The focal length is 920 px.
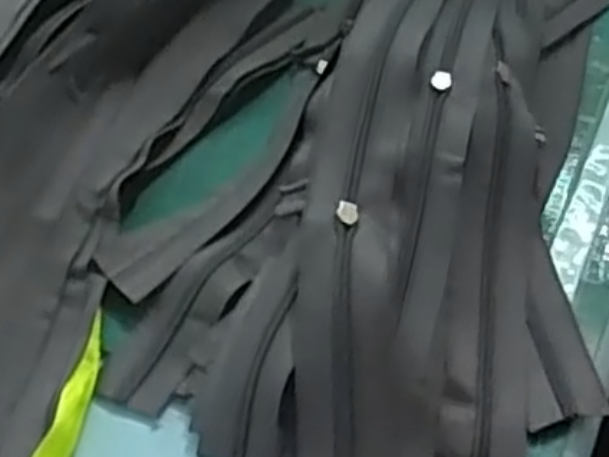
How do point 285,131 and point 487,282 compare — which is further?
point 285,131

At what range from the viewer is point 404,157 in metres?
0.45

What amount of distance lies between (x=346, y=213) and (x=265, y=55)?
0.19 m

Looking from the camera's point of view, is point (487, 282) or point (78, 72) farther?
point (78, 72)

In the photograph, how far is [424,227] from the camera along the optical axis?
1.464 ft

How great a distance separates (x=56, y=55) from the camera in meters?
0.54

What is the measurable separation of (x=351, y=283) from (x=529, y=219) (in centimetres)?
11.7

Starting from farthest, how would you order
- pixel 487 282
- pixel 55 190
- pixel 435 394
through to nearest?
pixel 55 190 → pixel 487 282 → pixel 435 394

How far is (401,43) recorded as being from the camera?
1.583ft

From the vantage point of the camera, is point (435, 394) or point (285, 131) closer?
point (435, 394)

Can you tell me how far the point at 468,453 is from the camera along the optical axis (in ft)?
1.33

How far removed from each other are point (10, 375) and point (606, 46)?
0.38 meters

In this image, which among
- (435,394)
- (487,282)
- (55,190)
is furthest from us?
(55,190)

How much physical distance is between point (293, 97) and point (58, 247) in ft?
0.52

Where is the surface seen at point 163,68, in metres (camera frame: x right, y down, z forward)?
(-0.085, -0.099, 0.572)

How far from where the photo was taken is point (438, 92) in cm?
46.3

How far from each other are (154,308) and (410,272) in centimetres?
12.9

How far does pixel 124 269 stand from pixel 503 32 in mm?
240

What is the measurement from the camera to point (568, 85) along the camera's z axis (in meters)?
0.53

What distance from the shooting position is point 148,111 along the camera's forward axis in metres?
0.55

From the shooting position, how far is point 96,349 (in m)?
0.47

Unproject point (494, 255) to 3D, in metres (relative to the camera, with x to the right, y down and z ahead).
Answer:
(0.096, 0.014, 0.458)

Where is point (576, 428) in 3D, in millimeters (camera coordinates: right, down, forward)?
(120, 88, 405)
